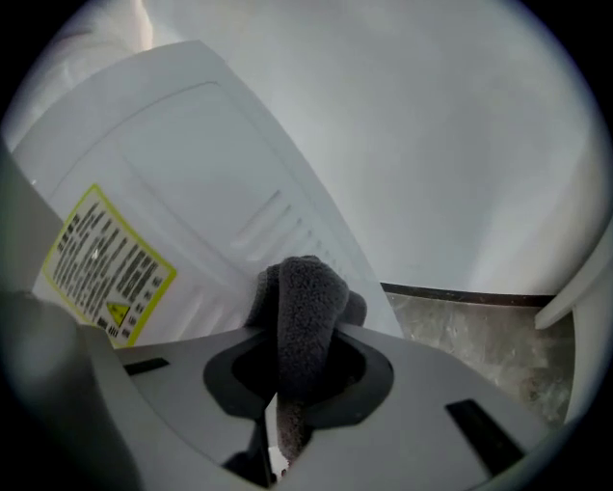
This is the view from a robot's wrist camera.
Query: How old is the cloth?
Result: Can't tell from the photo.
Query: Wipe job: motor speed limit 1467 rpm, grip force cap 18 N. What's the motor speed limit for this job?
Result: 1467 rpm
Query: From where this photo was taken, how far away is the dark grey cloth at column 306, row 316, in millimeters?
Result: 71 millimeters
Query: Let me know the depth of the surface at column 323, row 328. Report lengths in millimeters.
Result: 71 millimeters
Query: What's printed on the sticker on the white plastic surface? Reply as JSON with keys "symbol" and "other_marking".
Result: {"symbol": "warning triangle", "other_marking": "lines of dark text"}
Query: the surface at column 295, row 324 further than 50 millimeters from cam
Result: Yes
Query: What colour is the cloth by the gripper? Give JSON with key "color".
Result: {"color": "dark grey"}
